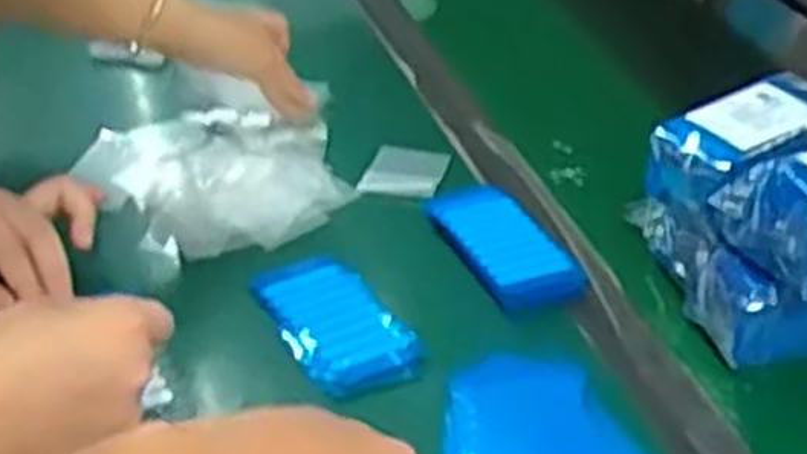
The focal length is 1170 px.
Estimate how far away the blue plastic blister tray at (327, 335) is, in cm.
70.2
